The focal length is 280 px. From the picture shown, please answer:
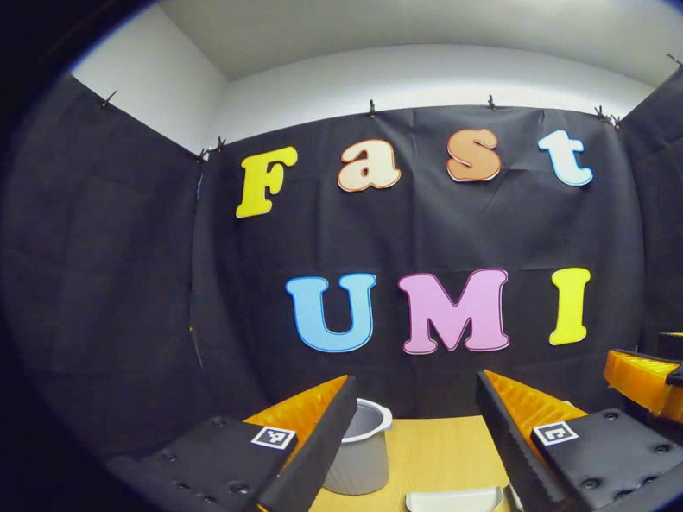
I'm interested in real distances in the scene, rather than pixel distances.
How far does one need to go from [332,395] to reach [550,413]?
0.101 m

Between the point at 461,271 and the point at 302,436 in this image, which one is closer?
the point at 302,436

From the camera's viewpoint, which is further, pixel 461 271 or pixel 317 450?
pixel 461 271

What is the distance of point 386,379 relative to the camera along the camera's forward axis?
68.5cm

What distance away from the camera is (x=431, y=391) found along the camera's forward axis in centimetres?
63.8

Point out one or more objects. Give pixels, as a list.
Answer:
- dustpan [456, 508]
- garbage bin [362, 455]

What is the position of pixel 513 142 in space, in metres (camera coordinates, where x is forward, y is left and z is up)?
(0.613, -0.466, 0.379)

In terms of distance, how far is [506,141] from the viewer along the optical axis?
2.025 ft

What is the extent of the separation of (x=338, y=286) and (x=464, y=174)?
481 mm

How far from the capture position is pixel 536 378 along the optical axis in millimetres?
540

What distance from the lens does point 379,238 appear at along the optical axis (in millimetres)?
718

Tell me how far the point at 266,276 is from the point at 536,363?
837mm

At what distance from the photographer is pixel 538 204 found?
1.898 feet

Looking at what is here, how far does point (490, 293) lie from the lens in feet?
1.963

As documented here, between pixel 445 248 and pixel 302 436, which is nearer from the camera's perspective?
pixel 302 436

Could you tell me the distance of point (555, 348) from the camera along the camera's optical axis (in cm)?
53.0

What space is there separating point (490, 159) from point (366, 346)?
67.4cm

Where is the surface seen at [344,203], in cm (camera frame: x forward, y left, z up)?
(76.5, -0.6, 16.7)
